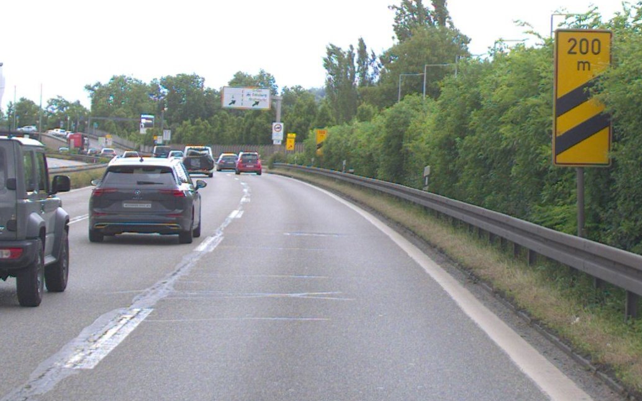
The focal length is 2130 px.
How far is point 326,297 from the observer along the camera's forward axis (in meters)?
23.0

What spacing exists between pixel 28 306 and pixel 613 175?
702cm

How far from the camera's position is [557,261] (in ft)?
85.3

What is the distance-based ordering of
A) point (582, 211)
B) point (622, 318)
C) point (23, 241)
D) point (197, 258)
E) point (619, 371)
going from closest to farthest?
point (619, 371) → point (622, 318) → point (23, 241) → point (582, 211) → point (197, 258)

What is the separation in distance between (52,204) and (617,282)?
567 centimetres

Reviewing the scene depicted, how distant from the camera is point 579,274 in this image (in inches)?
858

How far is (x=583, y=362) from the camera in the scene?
53.7 feet

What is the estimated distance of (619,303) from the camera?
1950 cm

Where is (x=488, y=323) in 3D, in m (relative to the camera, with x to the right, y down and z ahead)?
(1.57, 1.15, 19.92)

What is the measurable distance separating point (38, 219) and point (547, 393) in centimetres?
744

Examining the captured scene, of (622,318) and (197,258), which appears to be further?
(197,258)

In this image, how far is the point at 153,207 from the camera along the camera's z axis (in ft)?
112

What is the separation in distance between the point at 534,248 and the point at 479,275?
1.00 m

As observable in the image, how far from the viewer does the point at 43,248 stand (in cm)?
2024

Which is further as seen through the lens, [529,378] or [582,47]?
[582,47]

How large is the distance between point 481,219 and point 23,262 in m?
18.6

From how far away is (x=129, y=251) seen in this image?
105 ft

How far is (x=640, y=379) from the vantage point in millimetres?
13885

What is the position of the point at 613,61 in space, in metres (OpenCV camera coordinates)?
(3.22, -1.53, 23.37)

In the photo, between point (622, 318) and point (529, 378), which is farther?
point (622, 318)

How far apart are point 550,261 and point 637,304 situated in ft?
23.4

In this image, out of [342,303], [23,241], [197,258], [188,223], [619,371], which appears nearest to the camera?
[619,371]

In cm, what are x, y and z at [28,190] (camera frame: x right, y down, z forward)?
(-275, -9, 2008)
